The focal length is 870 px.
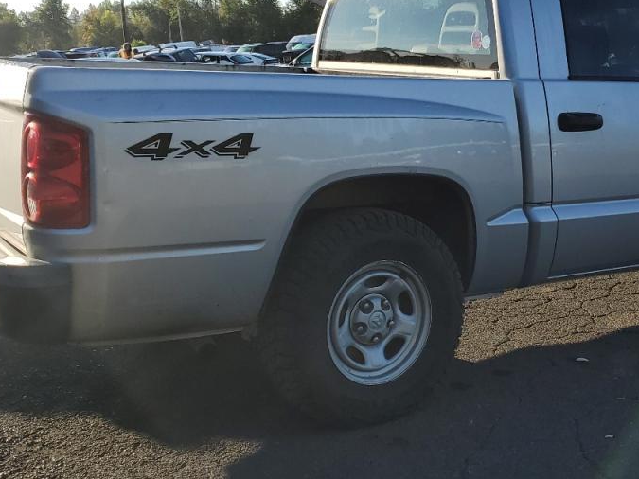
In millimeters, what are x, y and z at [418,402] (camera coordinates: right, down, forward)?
(430, 703, 3739)

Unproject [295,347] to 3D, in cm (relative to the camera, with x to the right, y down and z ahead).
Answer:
(-9, 42, 340)

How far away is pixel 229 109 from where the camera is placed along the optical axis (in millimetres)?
3131

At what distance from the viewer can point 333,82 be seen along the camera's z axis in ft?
11.1

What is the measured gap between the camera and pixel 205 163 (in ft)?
10.1

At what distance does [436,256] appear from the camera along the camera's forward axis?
361 centimetres

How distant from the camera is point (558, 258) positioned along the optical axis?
157 inches

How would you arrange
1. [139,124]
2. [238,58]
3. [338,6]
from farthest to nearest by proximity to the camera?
[238,58] → [338,6] → [139,124]

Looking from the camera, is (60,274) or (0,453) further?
(0,453)

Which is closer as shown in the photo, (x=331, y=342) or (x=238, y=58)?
(x=331, y=342)

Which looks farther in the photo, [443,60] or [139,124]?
[443,60]

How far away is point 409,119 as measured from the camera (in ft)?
11.4

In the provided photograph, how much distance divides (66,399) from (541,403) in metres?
2.13

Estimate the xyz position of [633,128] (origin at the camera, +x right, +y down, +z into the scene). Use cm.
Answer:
(152, -54, 403)

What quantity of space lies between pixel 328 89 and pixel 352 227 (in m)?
0.55

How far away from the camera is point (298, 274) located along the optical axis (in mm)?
3381

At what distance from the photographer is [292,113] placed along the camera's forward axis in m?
3.23

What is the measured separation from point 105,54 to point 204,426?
23287 millimetres

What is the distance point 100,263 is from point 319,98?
989mm

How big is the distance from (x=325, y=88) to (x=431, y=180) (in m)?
0.65

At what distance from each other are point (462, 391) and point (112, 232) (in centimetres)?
186

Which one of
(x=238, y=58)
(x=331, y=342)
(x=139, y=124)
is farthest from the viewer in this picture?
(x=238, y=58)

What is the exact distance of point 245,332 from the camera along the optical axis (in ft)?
11.6
